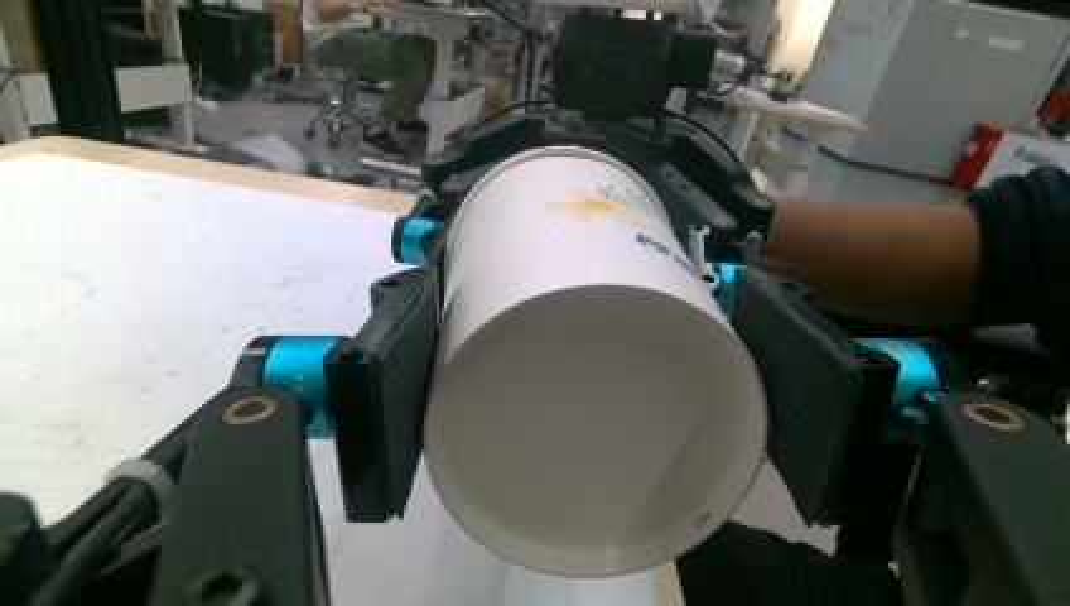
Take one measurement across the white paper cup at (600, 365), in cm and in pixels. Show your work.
True size ~ 4.9 cm
Edge pixels: (440, 345), (760, 385)
Apparent size = sqrt((760 - 440)**2 + (385 - 345)**2) = 322 px
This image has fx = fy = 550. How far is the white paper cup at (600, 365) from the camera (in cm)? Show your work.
Distance = focal length * true size / apparent size = 550 * 4.9 / 322 = 8.4 cm
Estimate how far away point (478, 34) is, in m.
1.447
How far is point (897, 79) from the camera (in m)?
4.203
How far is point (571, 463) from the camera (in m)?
0.084
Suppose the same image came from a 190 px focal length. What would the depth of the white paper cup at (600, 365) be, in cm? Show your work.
Distance = focal length * true size / apparent size = 190 * 4.9 / 322 = 2.9 cm
